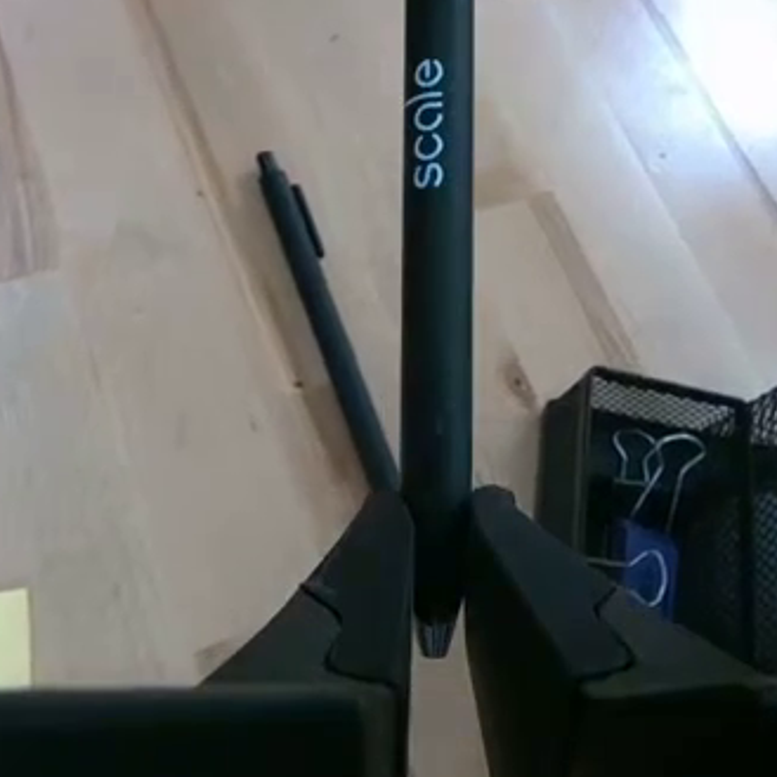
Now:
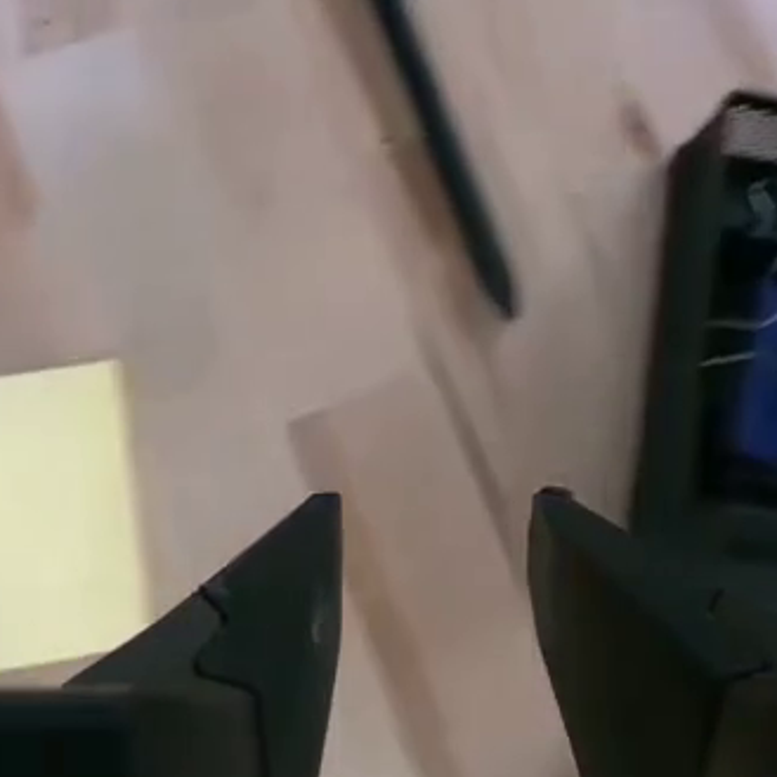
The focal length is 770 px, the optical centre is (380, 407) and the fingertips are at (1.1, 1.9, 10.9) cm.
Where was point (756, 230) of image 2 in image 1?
[618, 475]
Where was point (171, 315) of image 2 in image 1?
[83, 542]
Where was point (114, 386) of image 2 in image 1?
[22, 610]
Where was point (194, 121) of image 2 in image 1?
[120, 357]
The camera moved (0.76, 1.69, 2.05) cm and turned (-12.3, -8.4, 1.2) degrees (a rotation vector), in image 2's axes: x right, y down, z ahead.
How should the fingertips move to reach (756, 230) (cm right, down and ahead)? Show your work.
In image 1: (618, 475)
Lens distortion: small
Corrected for the turn = (618, 475) rotated by (12.3, 8.4, -1.2) degrees = (750, 301)
Disparity in y = 301 − 230 = 71 px
Pixels from centre = 301 − 407 = -106 px
Depth = (focal length × move down − pixels from centre × move ahead) / disparity = (770 × 1.69 − (-106) × 2.05) / 71 = (1301.3 − (-217.3)) / 71 = 1518.6 / 71 = 21.4 cm
Right of the camera ≈ 10.6 cm
Down from the camera ≈ -5.0 cm
Offset = (right, down, depth) − fingertips = (10.6, -5.0, 21.4) − (1.1, 1.9, 10.9) = (9.5, -6.9, 10.5) cm
Would the fingertips close on that exact spot? no
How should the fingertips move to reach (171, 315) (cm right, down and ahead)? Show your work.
In image 1: (83, 542)
Lens distortion: small
Corrected for the turn = (83, 542) rotated by (12.3, 8.4, -1.2) degrees = (211, 378)
Disparity in y = 378 − 315 = 63 px
Pixels from centre = 378 − 407 = -29 px
Depth = (focal length × move down − pixels from centre × move ahead) / disparity = (770 × 1.69 − (-29) × 2.05) / 63 = (1301.3 − (-59.45)) / 63 = 1360.75 / 63 = 21.6 cm
Right of the camera = (x − centre x) × depth / focal length = (171 − 380) × 21.6 / 770 = -5.9 cm
Down from the camera = (y − centre y) × depth / focal length = (315 − 407) × 21.6 / 770 = -2.6 cm
Offset = (right, down, depth) − fingertips = (-5.9, -2.6, 21.6) − (1.1, 1.9, 10.9) = (-7.0, -4.5, 10.7) cm
Would the fingertips close on that exact spot? no
